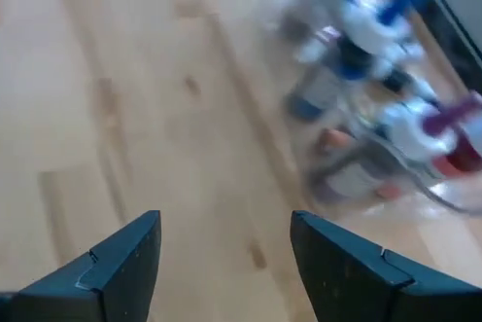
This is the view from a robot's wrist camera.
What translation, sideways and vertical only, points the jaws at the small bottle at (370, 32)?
8.5 centimeters right and 6.9 centimeters up

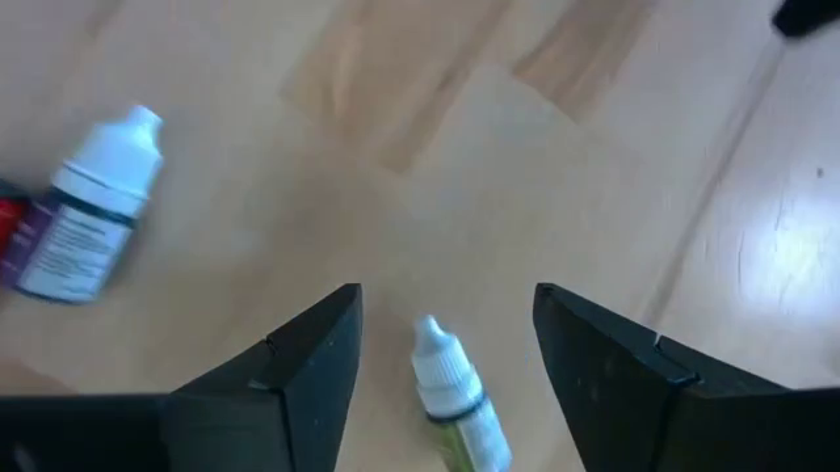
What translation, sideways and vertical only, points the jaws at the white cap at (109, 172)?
8.1 centimeters left and 3.5 centimeters up

